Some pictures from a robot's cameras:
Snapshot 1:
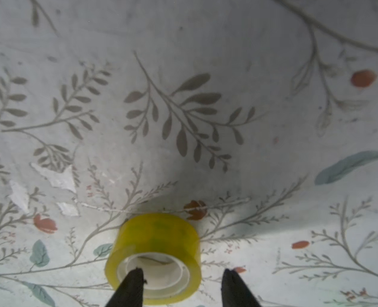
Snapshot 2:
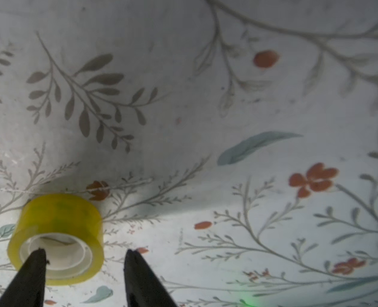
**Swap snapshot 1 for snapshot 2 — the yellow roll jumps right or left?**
left

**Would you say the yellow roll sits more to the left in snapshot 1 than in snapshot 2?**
no

